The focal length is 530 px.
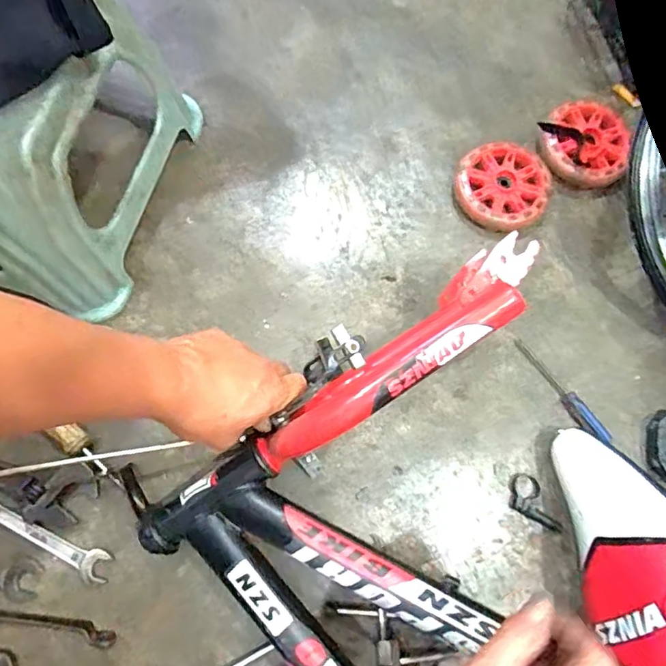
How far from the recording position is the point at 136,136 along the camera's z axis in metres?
0.589

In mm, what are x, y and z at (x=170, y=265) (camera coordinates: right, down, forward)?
(-171, -72, 558)

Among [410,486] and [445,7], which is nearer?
[410,486]

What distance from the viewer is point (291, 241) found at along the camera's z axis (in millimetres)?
567

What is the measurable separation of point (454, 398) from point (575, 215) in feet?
0.805

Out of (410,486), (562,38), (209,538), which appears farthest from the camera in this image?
(562,38)

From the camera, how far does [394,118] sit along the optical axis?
0.613 m

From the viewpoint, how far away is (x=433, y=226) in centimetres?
57.8

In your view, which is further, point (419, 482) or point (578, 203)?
point (578, 203)

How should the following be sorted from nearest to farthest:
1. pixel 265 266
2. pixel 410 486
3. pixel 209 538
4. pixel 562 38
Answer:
pixel 209 538
pixel 410 486
pixel 265 266
pixel 562 38

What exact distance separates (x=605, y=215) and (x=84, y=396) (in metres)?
0.548

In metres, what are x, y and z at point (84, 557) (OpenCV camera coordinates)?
(-0.222, 0.201, 0.474)

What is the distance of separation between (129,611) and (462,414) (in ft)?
1.166

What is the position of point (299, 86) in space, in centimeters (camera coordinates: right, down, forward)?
(-4.0, -29.1, 62.5)

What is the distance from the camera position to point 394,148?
23.72 inches

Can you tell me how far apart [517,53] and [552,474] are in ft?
1.612

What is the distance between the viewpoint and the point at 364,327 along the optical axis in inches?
21.41

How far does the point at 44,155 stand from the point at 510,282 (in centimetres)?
36.0

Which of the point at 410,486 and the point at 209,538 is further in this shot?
the point at 410,486

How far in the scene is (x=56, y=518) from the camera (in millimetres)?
480

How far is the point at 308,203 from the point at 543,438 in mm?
344

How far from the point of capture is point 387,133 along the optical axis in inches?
23.92

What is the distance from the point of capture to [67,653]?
0.458 meters
